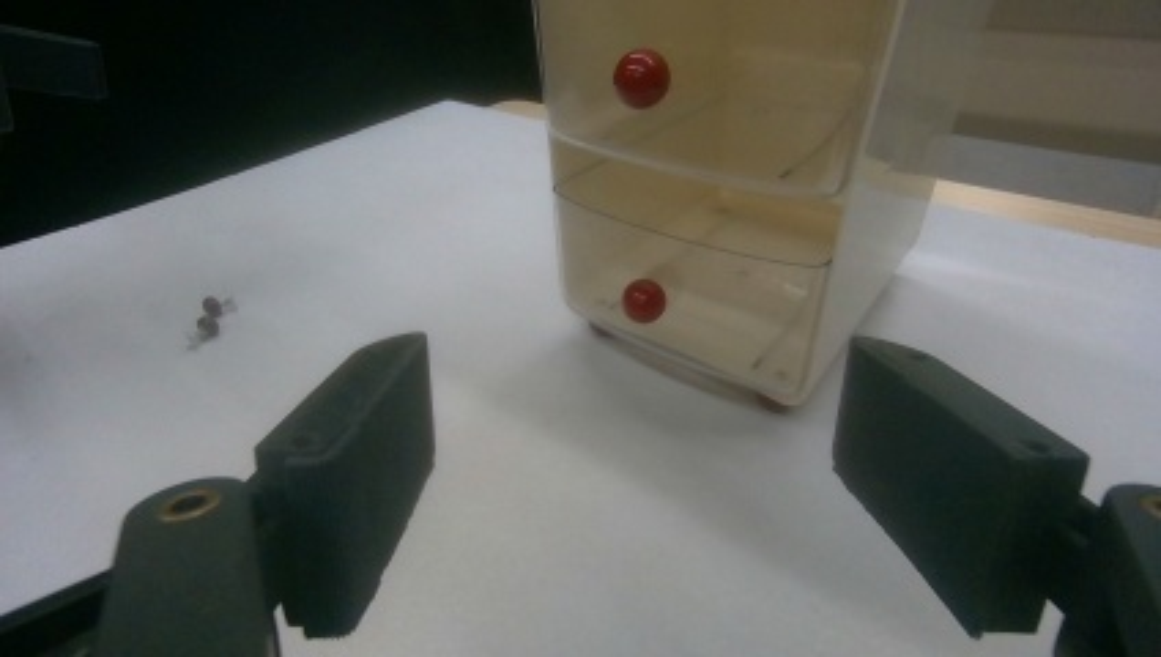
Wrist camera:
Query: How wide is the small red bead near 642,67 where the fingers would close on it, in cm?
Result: ~1.6 centimetres
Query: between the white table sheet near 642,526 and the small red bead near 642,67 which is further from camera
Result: the white table sheet
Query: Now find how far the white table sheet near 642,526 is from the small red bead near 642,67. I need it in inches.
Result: ~6.1 inches
